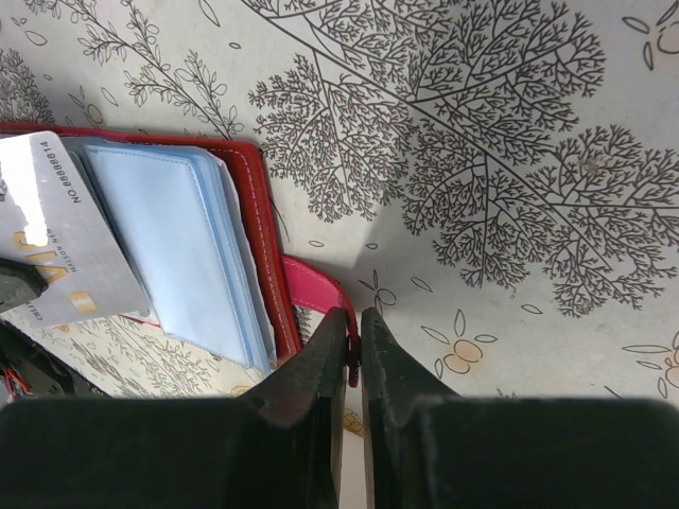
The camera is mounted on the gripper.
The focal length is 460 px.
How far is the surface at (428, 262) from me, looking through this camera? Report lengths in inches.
5.4 in.
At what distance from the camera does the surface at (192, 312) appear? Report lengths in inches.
7.5 in.
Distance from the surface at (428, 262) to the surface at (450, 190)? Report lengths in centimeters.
2.5 cm.
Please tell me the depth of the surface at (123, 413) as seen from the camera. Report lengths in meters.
0.034 m.
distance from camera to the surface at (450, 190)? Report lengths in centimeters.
12.1 cm.
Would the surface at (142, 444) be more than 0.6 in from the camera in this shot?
Yes.
